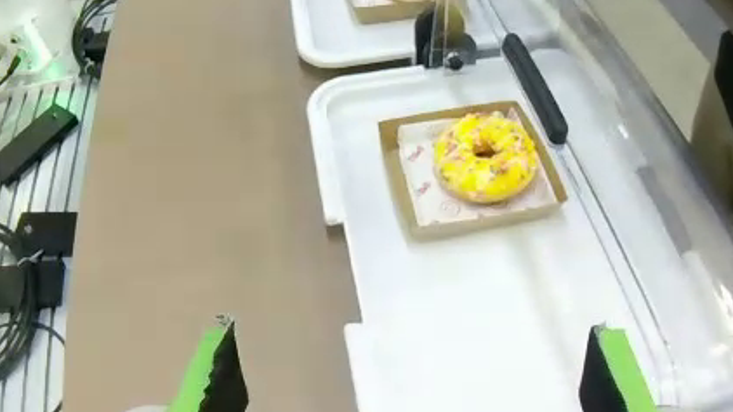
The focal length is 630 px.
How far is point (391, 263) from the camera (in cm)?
51.8
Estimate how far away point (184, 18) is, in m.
0.778
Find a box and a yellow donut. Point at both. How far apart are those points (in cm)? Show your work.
Box: at (501, 216), depth ≈ 52.9 cm
Yellow donut: at (485, 155), depth ≈ 57.3 cm
Difference across the image ≈ 5.3 cm
Depth difference = 57.3 - 52.9 = 4.4 cm
Total distance = sqrt(difference across the image^2 + depth difference^2) = sqrt(5.3^2 + 4.4^2) = 6.9 cm
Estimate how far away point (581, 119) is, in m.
0.393
